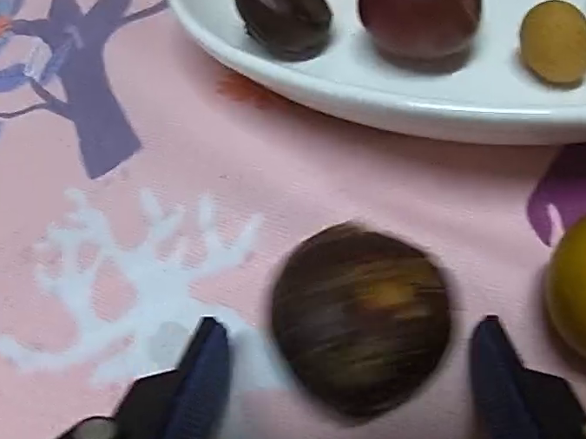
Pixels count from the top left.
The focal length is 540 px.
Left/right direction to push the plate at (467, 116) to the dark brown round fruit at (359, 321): left.
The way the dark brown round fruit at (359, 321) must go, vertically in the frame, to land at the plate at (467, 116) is up.
